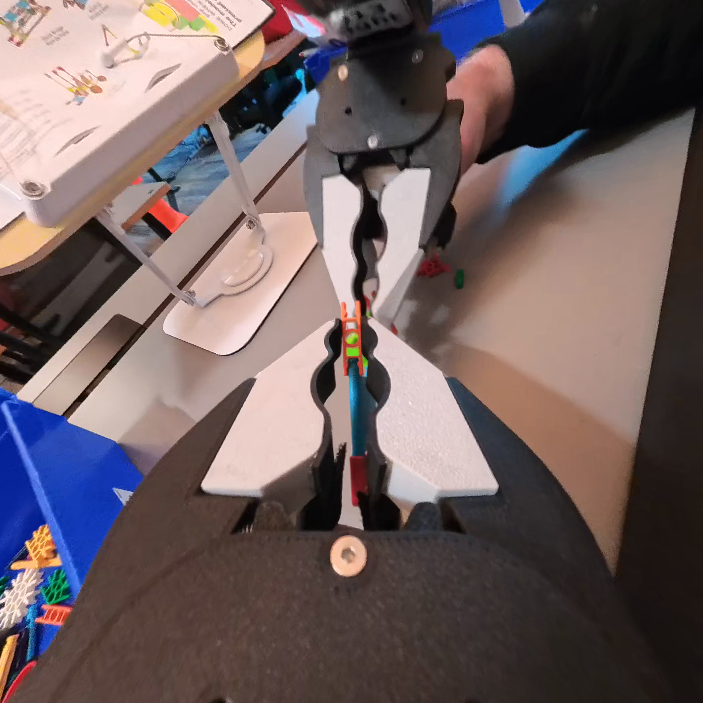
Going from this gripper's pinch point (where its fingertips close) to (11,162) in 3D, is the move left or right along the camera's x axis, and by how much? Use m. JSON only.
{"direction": "left", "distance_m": 0.225}

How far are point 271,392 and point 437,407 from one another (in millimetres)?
49

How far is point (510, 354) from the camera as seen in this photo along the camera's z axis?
203 mm

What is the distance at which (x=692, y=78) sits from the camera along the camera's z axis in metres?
0.225

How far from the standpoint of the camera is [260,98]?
2083 mm

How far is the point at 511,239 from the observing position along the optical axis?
10.05 inches

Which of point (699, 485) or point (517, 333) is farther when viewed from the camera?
point (517, 333)

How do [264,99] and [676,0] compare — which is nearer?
[676,0]

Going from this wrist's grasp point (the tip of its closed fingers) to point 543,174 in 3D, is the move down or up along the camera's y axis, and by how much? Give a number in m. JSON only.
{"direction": "up", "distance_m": 0.154}

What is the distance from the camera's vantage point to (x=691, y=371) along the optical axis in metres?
0.149

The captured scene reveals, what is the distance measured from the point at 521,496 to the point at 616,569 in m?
0.129

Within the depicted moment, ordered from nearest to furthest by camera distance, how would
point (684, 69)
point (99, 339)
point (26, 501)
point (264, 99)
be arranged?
point (684, 69)
point (26, 501)
point (99, 339)
point (264, 99)

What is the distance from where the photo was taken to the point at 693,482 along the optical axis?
0.416 ft

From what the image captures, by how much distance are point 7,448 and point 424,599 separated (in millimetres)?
361

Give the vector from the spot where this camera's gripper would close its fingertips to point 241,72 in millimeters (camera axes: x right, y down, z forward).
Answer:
(-102, -243, 121)

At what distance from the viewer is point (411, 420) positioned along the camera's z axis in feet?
0.261

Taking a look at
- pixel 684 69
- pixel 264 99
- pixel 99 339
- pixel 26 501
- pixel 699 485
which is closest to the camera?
pixel 699 485

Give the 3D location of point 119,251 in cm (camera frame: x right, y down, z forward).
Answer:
(-94.0, -40.7, 119.7)

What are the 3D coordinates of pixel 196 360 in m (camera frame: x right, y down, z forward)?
(-0.171, 0.010, 0.326)

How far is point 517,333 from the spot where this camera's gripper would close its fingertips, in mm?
131

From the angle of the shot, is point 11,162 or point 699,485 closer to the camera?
point 699,485

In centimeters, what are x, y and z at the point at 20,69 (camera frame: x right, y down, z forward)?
(-23.7, -20.2, 21.1)

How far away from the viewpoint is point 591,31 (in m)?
0.199

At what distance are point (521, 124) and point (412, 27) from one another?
12.8 cm

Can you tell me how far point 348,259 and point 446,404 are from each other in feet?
0.391

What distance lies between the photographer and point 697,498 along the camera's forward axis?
4.87 inches

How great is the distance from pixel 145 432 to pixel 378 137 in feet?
1.068
